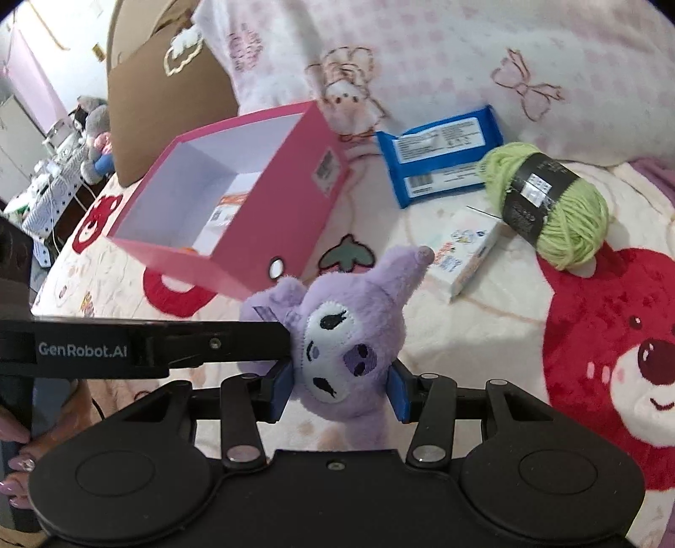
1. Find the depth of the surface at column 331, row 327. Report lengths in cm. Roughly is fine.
13 centimetres
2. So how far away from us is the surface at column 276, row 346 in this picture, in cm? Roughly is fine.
14 centimetres
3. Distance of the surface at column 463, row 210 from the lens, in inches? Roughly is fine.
10 inches
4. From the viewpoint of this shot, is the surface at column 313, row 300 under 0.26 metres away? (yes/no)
yes
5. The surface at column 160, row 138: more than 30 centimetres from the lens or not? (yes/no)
yes
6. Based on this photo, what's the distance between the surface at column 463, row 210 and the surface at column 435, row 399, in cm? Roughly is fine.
23 centimetres
